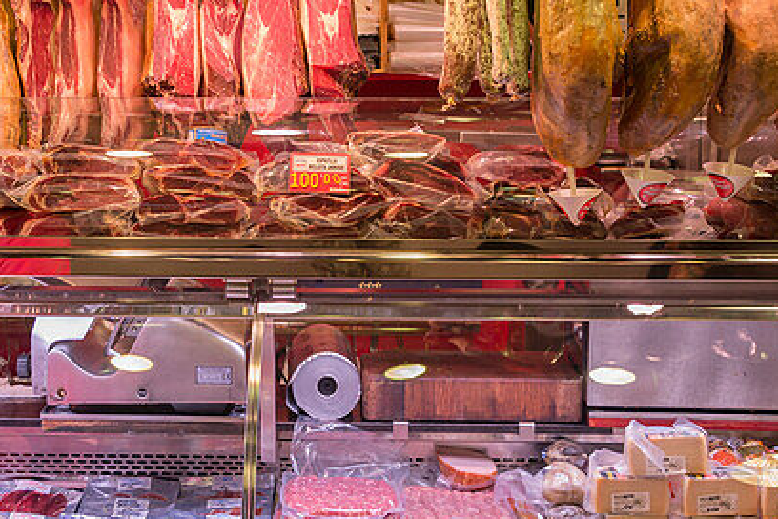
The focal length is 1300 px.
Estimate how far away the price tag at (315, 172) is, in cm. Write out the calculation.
Edges: (289, 171), (349, 173)
Real span ≈ 15.1 cm
Span in pixels = sqrt((349 - 289)^2 + (173 - 171)^2) = 60 px
Depth = focal length * real span / span in pixels = 1300 * 15.1 / 60 = 327.2 cm
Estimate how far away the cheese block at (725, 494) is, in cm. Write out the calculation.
Edges: (682, 496), (759, 497)
Real span ≈ 18.5 cm
Span in pixels = sqrt((759 - 682)^2 + (497 - 496)^2) = 77 px
Depth = focal length * real span / span in pixels = 1300 * 18.5 / 77 = 312.3 cm
